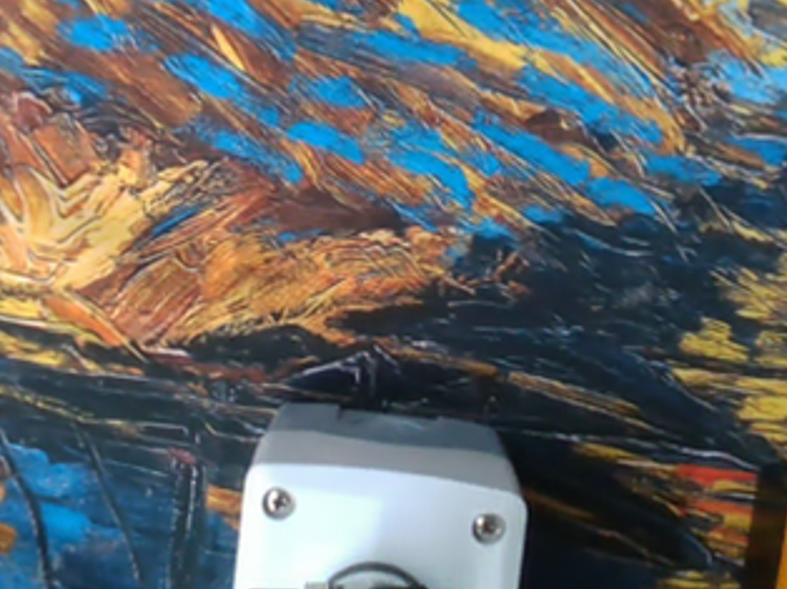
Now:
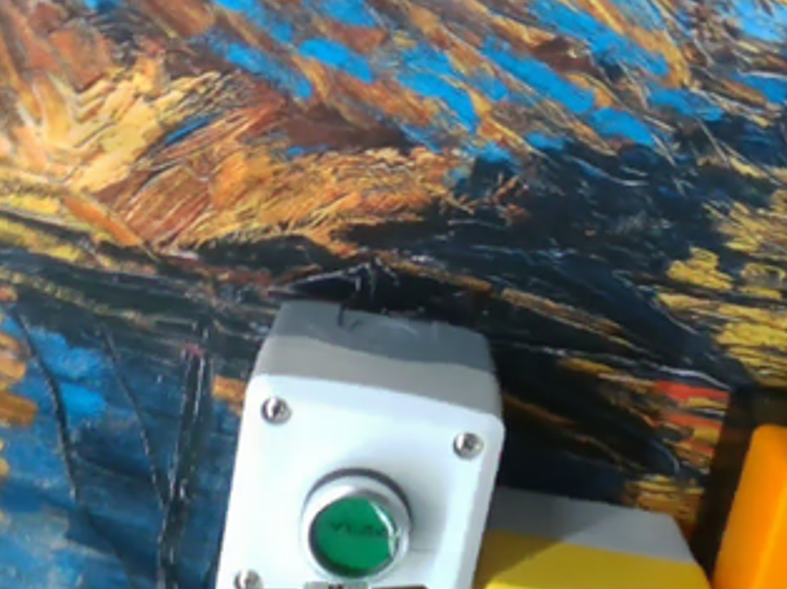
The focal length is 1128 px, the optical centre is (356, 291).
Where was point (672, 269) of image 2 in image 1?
[685, 342]
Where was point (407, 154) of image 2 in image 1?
[402, 234]
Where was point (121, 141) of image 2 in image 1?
[107, 235]
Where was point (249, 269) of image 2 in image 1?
[242, 365]
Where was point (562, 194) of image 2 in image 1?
[564, 268]
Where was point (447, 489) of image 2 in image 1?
[470, 581]
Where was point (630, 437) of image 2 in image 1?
[656, 528]
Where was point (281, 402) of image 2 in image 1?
[284, 493]
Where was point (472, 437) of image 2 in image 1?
[492, 518]
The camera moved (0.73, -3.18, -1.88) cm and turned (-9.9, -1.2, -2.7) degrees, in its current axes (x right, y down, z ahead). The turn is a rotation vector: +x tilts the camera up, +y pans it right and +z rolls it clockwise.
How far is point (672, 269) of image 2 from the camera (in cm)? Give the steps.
Match in image 1: (685, 342)
Lens distortion: small
Without the rotation = (685, 342) rotated by (9.9, 1.2, 2.7) degrees = (715, 162)
Shift in y = 162 − 269 = -107 px
Pixels from centre = 162 − 291 = -129 px
Depth = (focal length × move down − pixels from centre × move ahead) ÷ shift = (1128 × (-3.18) − (-129) × (-1.88)) ÷ (-107) = (-3587.04 − 242.52) ÷ (-107) = -3829.56 ÷ (-107) = 35.8 cm
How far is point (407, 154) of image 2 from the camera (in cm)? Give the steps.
Match in image 1: (402, 234)
Lens distortion: small
Without the rotation = (402, 234) rotated by (9.9, 1.2, 2.7) degrees = (435, 38)
Shift in y = 38 − 154 = -116 px
Pixels from centre = 38 − 291 = -253 px
Depth = (focal length × move down − pixels from centre × move ahead) ÷ shift = (1128 × (-3.18) − (-253) × (-1.88)) ÷ (-116) = (-3587.04 − 475.64) ÷ (-116) = -4062.68 ÷ (-116) = 35.0 cm
